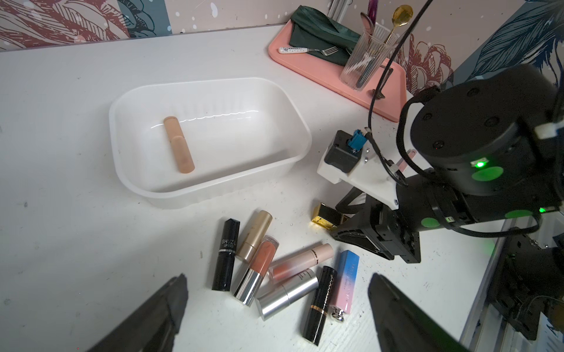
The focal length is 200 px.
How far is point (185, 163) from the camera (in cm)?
27.7
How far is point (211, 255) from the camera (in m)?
0.25
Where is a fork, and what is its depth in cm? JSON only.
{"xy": [285, 50], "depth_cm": 49.8}
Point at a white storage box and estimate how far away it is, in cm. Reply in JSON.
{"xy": [245, 131], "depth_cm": 35.1}
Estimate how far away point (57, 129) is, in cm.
27.1
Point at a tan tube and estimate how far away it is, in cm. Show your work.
Pixel: (179, 145)
Edge pixels: (169, 116), (188, 172)
Apparent span = √((188 - 169)² + (172 - 116)²) = 59 px
Actual span ≈ 9.1 cm
Distance from the camera = focal length × actual span / apparent span = 200 × 9.1 / 59 = 30.8 cm
